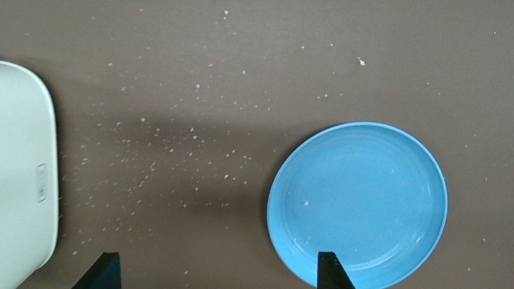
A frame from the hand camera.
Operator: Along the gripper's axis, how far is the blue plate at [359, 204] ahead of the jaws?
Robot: 0.215 m
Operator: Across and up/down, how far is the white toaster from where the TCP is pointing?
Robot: 0.185 m to the left; 0.013 m up
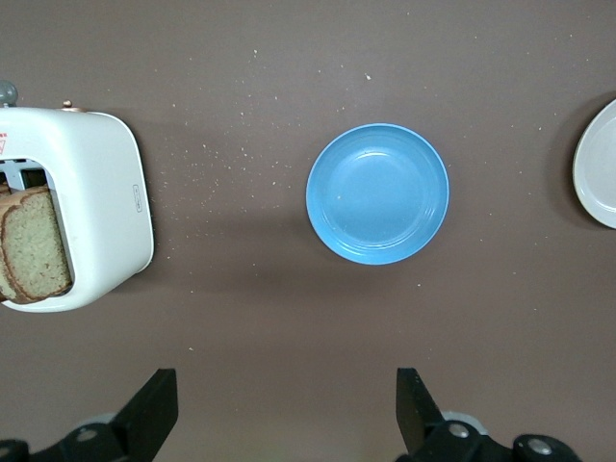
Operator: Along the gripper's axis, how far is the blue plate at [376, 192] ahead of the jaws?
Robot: 0.379 m
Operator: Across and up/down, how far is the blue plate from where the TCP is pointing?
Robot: 0.103 m to the right; 0.091 m up
